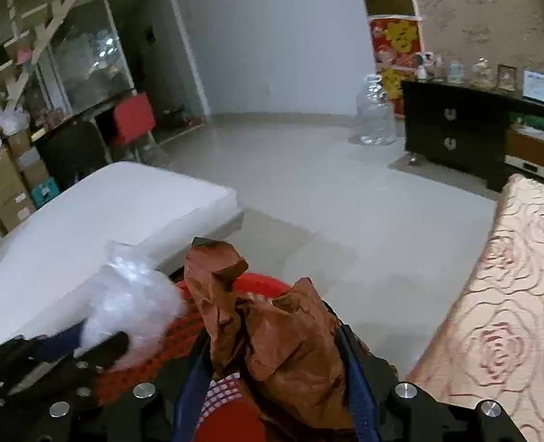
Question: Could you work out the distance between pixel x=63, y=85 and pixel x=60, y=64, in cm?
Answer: 26.2 centimetres or so.

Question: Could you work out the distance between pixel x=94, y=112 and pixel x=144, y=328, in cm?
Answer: 277.5 centimetres or so.

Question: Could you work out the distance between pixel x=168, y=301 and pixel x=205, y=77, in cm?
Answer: 361.3 centimetres or so.

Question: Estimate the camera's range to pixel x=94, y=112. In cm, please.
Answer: About 224.8 centimetres from the camera.

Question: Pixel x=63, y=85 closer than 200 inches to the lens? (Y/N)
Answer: Y

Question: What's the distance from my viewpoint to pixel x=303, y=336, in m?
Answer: Maybe 0.099 metres.

